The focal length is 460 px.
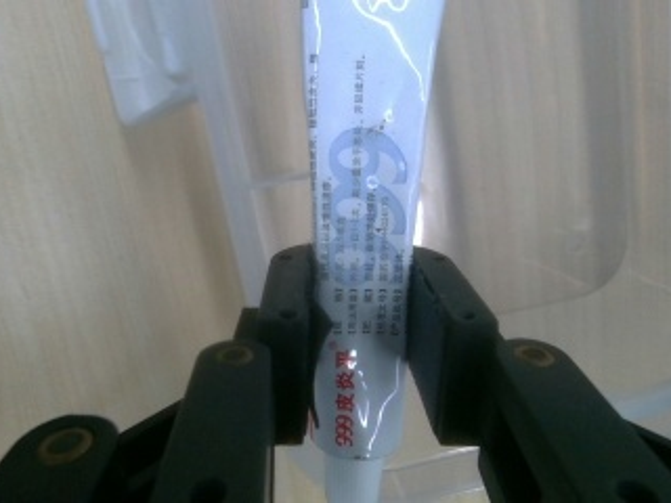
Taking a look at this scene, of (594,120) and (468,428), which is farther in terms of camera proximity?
(594,120)

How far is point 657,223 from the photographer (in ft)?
0.81

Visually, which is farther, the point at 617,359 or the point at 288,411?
the point at 617,359

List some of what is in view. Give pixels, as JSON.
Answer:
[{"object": "white ointment tube", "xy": [363, 239]}]

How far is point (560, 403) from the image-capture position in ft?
0.20

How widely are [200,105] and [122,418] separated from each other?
16.4 centimetres

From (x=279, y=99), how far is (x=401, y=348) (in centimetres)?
14.5

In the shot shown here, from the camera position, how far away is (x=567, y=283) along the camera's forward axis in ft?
0.82

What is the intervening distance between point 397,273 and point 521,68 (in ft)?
0.56

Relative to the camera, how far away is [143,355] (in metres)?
0.23

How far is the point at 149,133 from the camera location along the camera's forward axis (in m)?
0.20

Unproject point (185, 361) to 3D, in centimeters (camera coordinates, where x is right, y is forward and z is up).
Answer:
(-7.7, 23.0, -5.6)

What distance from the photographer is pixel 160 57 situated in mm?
195

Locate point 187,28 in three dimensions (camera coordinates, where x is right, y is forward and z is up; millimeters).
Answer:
(-64, 194, 97)

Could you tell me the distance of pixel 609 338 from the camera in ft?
0.85

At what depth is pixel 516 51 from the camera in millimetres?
216

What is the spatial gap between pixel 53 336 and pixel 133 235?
66 mm

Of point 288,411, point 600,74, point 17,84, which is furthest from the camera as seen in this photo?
point 600,74
